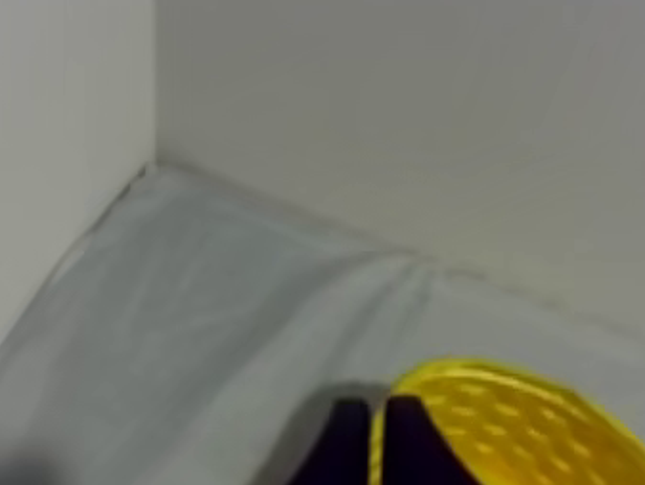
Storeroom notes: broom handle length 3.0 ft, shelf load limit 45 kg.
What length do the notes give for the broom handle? 3.0 ft
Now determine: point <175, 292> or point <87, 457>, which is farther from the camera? Point <175, 292> is deeper.
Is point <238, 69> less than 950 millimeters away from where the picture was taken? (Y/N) Y.
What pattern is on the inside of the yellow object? Rows of small, light spots
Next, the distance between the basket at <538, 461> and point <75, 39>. roughly 435 millimeters
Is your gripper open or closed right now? My gripper looks nearly closed, with its dark fingertips close together.
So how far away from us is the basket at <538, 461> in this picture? The basket at <538, 461> sits about 476 millimeters away.
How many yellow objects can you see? I can see one yellow object.
